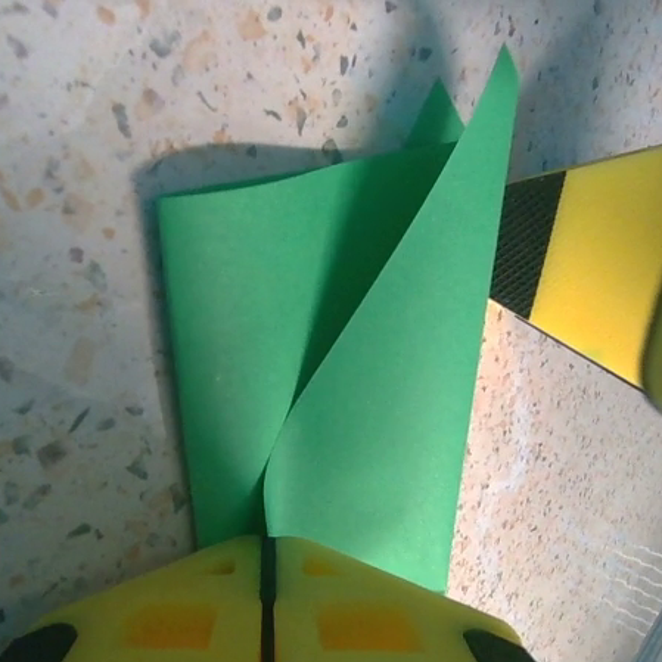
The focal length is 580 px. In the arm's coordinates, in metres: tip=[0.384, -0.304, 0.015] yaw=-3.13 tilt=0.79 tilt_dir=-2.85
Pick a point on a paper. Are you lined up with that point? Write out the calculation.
Paper: at (366, 369)
Going straight down, the gripper lands at: (252, 553)
Offset right in the image ≈ 0.016 m
Offset up in the image ≈ 0.031 m
Image right, in the arm's axes = (cos(yaw), sin(yaw)) = (cos(-3.13), sin(-3.13)) = (-1.000, -0.012)
Image up, in the arm's axes = (-sin(yaw), cos(yaw)) = (0.012, -1.000)
Move = offset right × image right + offset up × image up = 0.016 × (-1.000, -0.012) + 0.031 × (0.012, -1.000) = (-0.016, -0.031) m
New position = tip + move = (0.384, -0.304) + (-0.016, -0.031) = (0.368, -0.335) m
Length of the move = √((-0.016)² + (-0.031)²) = 0.035 m
Lined up (within 0.02 m)? 0.035 ≥ 0.02, so no
